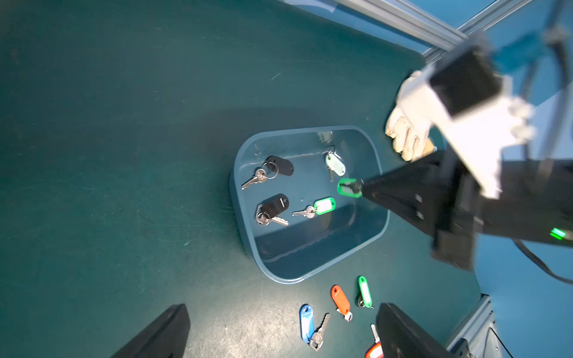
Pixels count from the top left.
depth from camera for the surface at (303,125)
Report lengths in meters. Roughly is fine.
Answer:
0.34
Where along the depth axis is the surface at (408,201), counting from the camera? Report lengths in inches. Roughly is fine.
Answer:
7
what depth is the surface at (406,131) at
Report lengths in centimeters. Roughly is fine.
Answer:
47
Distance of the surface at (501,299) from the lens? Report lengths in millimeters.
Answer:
567
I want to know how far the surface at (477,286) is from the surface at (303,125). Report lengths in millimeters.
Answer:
700
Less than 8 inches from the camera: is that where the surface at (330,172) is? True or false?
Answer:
False.
